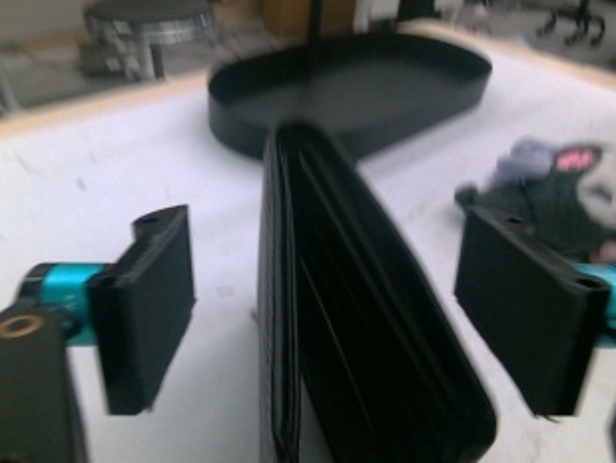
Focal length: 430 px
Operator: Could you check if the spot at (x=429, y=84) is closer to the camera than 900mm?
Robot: yes
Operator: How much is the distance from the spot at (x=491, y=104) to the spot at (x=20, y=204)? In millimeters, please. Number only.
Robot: 421
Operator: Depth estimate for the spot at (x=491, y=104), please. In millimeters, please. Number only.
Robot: 442
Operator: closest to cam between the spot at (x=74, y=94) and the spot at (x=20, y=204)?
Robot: spot at (x=20, y=204)
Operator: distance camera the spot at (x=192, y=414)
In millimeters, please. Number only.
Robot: 164
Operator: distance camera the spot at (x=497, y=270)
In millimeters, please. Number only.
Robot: 95
